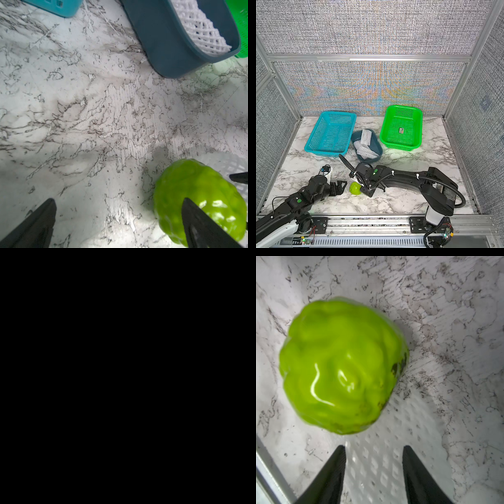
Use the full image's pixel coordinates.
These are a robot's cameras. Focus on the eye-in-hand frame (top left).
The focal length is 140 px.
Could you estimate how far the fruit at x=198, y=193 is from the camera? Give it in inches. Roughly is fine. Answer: 4 inches.
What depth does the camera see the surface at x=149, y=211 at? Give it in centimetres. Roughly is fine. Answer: 15 centimetres.
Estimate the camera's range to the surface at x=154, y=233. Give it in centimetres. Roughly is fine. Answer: 15 centimetres.
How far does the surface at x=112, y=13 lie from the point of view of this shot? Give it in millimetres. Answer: 195 millimetres.
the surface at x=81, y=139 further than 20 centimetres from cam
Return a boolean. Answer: False
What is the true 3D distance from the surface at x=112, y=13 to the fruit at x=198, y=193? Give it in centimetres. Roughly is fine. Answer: 22 centimetres.
